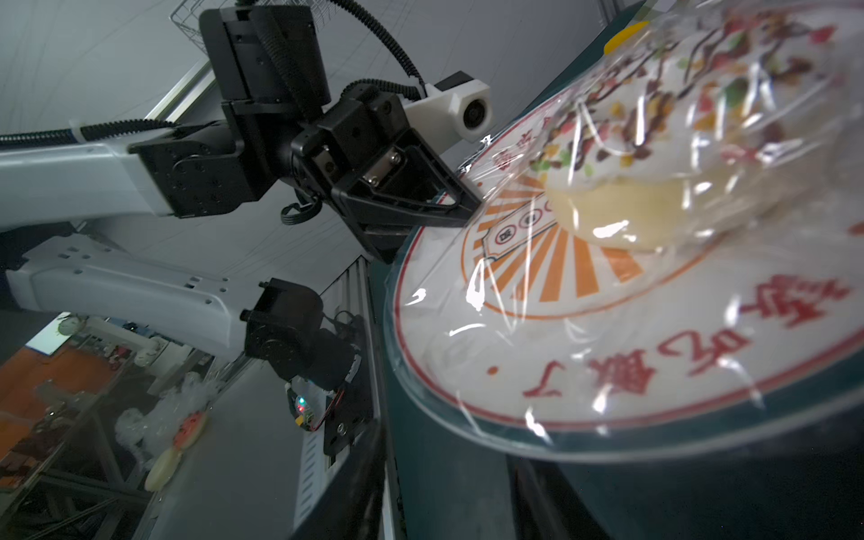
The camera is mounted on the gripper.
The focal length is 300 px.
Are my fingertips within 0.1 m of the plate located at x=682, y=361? yes
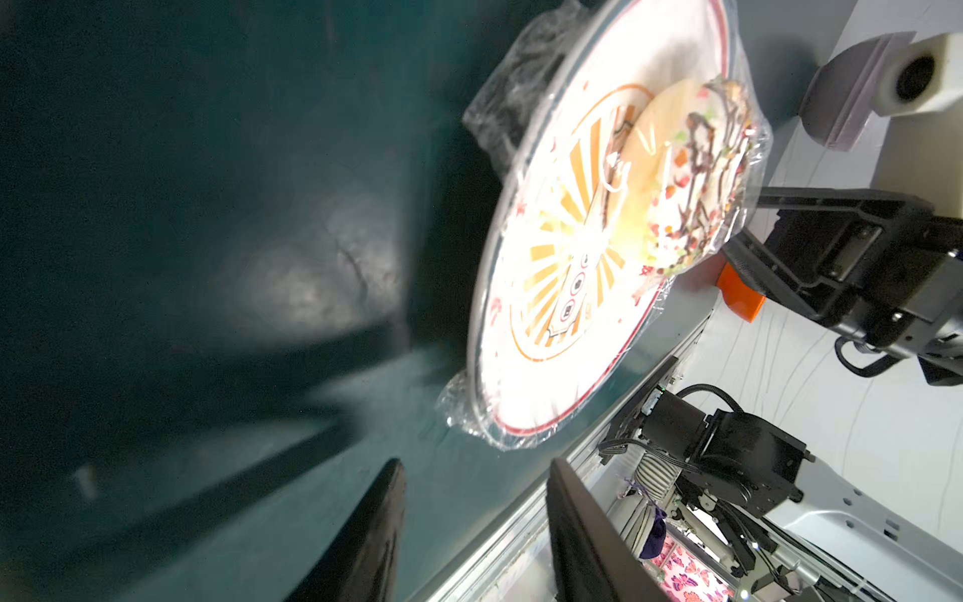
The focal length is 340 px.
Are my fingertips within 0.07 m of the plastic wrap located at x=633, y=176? no
